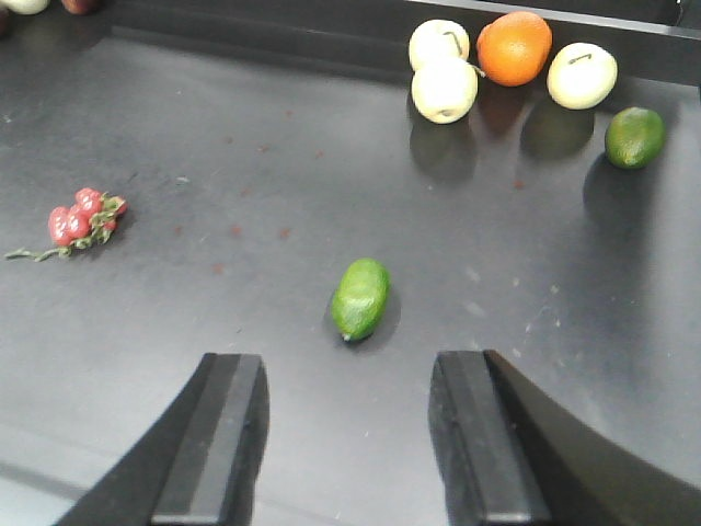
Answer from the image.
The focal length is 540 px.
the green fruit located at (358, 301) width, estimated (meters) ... 0.05
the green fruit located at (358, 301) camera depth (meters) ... 0.49
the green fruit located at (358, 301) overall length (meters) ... 0.08
